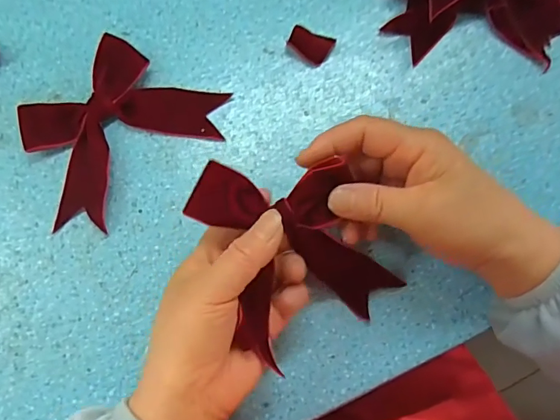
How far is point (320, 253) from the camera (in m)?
0.258
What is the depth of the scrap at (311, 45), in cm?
36.2
